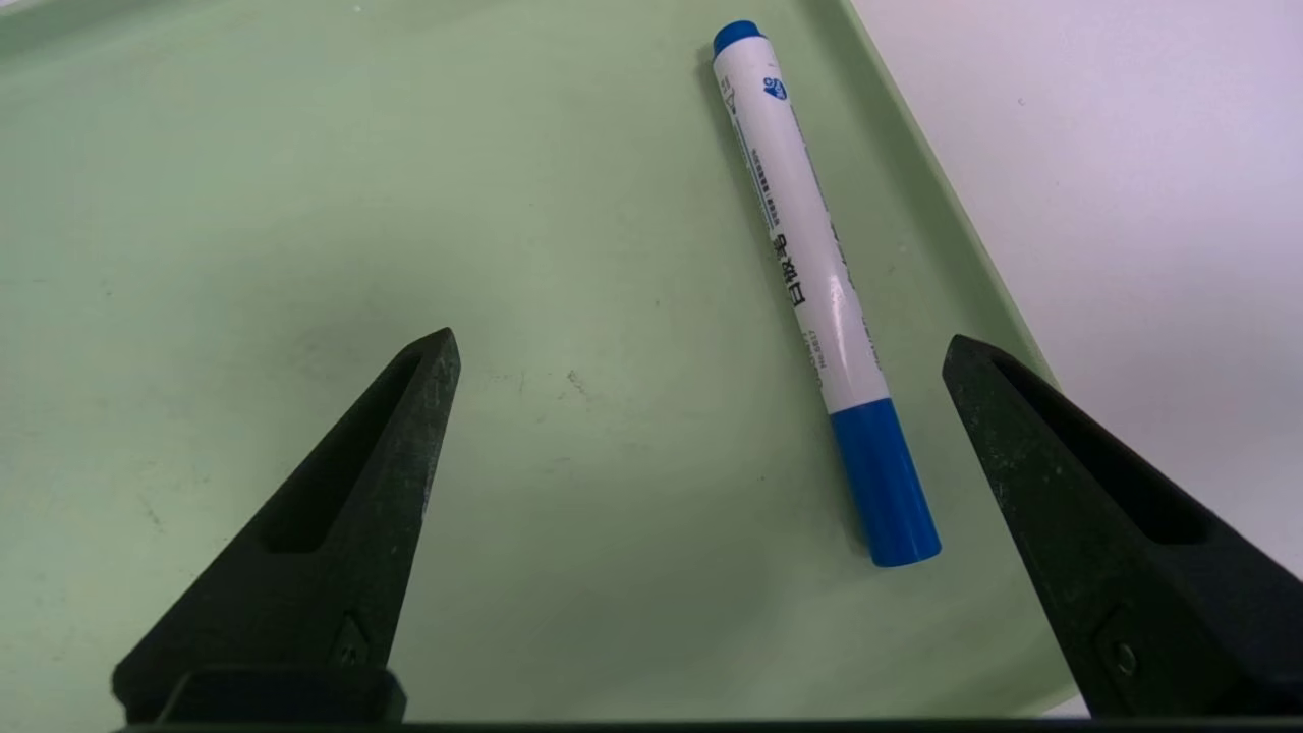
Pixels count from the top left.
Input: Does the blue cap at pixel (886, 483) measure less than 3 centimetres from side to side?
Output: Yes
Input: Let me know the length of the blue cap at pixel (886, 483).
Output: Around 3.8 centimetres
Input: What is the distance between the camera and the green tray at pixel (305, 204)?
Output: Around 18.0 centimetres
Input: Measure the blue cap at pixel (886, 483) to the green tray at pixel (305, 204), straight line.
Output: Around 16.9 centimetres
Input: How far off is the blue cap at pixel (886, 483) from whoever took this picture?
Output: Around 15.4 centimetres
